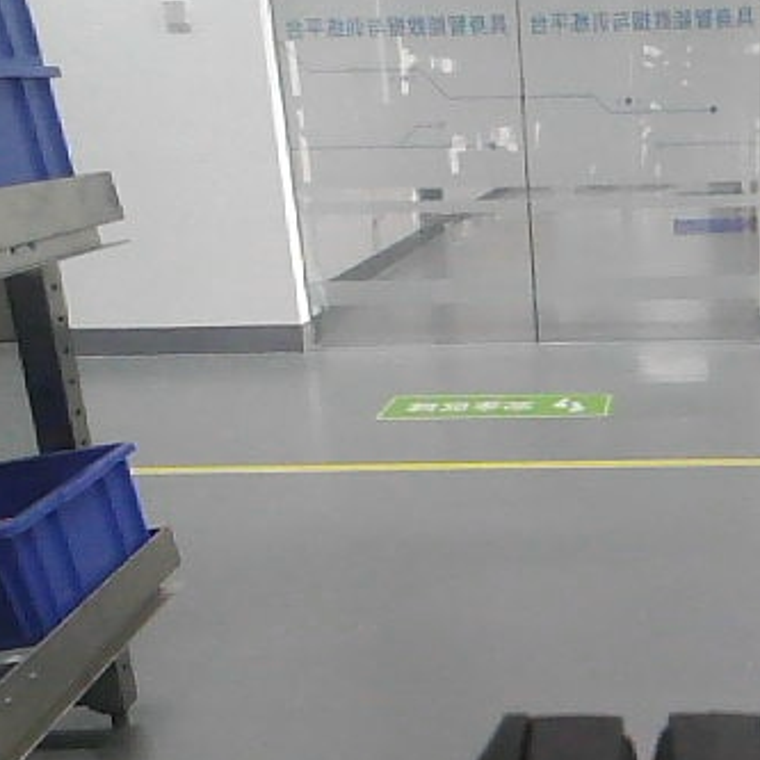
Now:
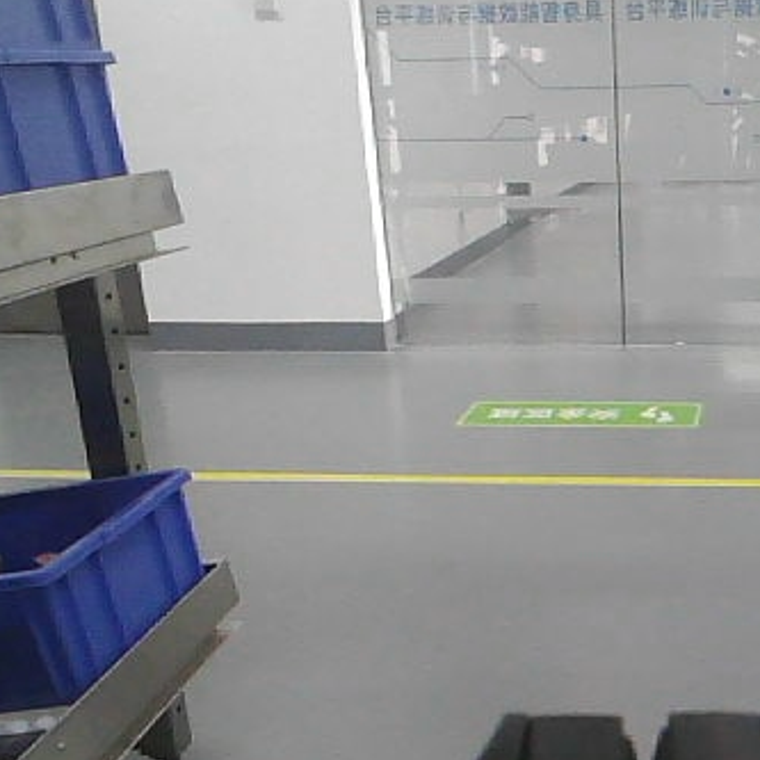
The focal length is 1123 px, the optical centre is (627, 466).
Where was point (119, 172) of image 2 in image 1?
[67, 173]
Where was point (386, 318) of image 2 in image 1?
[303, 320]
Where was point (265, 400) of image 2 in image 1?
[189, 400]
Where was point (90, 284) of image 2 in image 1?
[39, 274]
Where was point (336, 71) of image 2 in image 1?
[251, 82]
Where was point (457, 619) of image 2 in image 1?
[384, 589]
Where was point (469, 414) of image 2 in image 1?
[388, 408]
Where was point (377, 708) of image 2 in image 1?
[311, 666]
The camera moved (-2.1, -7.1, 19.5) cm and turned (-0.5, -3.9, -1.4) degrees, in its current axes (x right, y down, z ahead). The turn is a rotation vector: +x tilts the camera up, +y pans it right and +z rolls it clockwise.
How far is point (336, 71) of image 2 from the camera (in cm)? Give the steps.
Match in image 1: (251, 82)
Lens distortion: small
Without the rotation = (251, 82) rotated by (0.5, 3.9, 1.4) degrees = (343, 71)
Parallax in x = 343 - 336 = 7 px, too small to triangulate
Depth by eye ≈ 385.4 cm
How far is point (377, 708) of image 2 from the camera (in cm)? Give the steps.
Match in image 1: (311, 666)
Lens distortion: small
Without the rotation = (311, 666) rotated by (0.5, 3.9, 1.4) degrees = (388, 646)
Parallax in y = 646 - 708 = -62 px
Pixels from centre = 646 - 466 = 180 px
Depth = (focal length × move down - pixels from centre × move ahead) / parallax = (1123 × (-7.1) - 180 × 19.5) / (-62) = (-7973.3 - 3510) / (-62) = -11483.3 / (-62) = 185.2 cm
